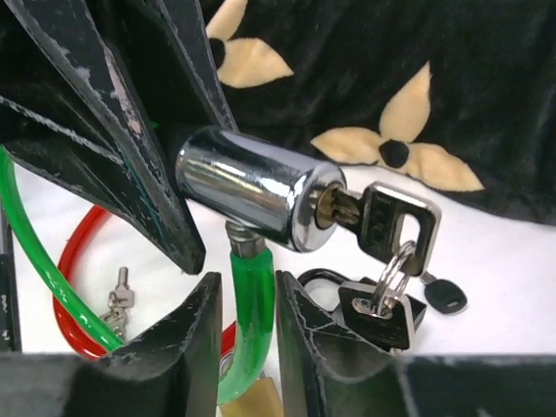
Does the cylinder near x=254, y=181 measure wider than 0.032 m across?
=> no
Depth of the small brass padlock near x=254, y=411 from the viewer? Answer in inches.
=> around 9.9 in
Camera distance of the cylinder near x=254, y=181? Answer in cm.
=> around 9.3 cm
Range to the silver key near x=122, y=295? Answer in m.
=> around 0.325 m
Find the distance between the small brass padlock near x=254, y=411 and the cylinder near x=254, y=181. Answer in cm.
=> around 19.7 cm
